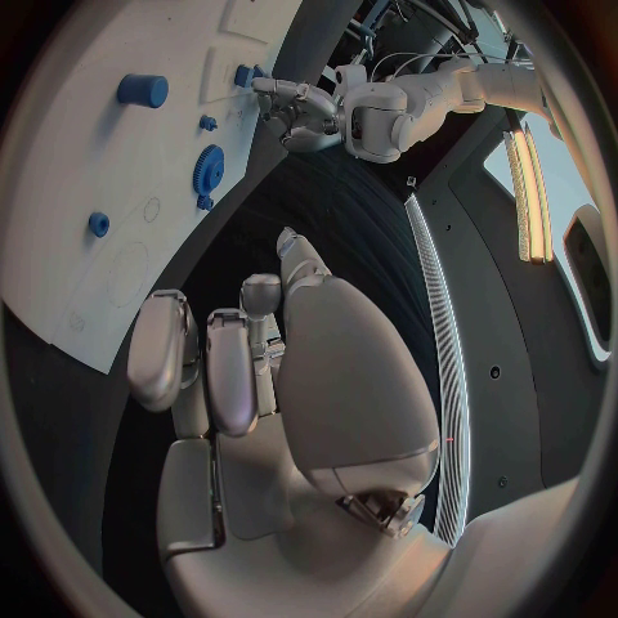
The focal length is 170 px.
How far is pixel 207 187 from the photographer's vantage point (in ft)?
0.82

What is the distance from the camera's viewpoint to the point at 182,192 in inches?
8.37

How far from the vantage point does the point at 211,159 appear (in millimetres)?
222

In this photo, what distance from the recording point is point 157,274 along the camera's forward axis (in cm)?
23.4

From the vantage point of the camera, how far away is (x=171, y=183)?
181mm

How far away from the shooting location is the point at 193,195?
245 mm

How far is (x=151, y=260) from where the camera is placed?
0.676 feet

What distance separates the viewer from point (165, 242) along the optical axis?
226mm
